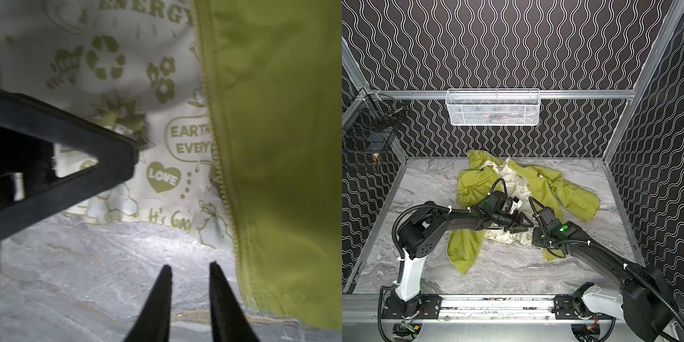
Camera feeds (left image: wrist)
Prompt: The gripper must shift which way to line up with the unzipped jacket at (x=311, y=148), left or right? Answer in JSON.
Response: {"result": "right"}

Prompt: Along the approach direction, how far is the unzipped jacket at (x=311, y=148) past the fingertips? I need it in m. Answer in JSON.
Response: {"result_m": 0.060}

